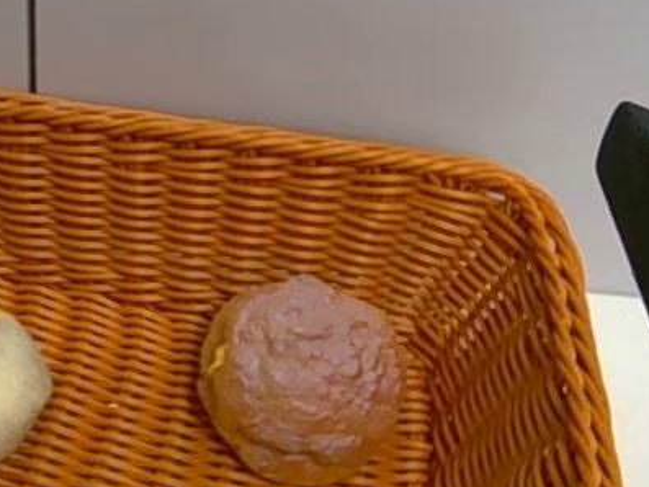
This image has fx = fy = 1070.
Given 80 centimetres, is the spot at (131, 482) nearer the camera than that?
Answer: yes
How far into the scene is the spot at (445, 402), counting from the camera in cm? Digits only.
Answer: 43.8
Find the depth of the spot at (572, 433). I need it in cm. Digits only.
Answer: 35.5
